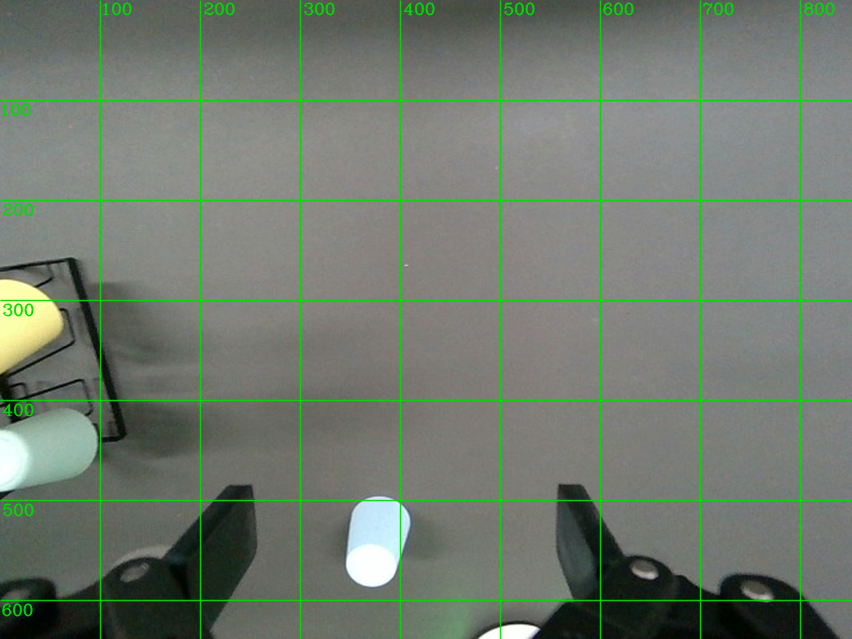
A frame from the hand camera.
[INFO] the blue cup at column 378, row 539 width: 7 centimetres.
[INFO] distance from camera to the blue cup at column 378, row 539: 58 centimetres.
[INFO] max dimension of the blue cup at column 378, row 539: 11 centimetres.
